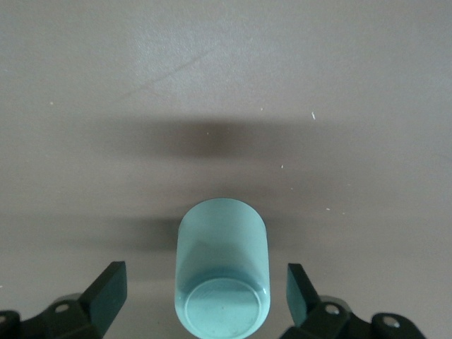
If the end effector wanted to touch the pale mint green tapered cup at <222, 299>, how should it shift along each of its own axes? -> The hand-frame displacement from the fingertips to the pale mint green tapered cup at <222, 299> is 0.008 metres right, 0.011 metres down and 0.014 metres back.
